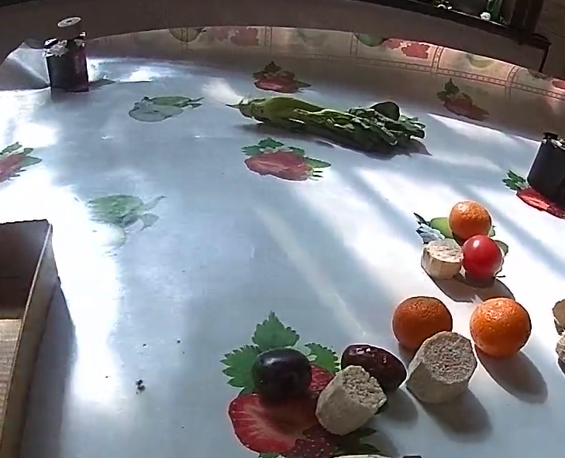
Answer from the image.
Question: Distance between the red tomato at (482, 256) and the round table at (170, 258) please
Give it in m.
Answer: approx. 0.200 m

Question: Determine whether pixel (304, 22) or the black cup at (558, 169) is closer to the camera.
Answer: the black cup at (558, 169)

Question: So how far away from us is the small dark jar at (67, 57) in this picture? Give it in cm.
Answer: approx. 57.9 cm

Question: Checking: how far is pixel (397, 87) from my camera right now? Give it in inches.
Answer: approx. 26.2 in

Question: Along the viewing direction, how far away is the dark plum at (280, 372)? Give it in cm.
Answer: approx. 20.2 cm

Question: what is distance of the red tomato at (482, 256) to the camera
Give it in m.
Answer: approx. 0.294 m

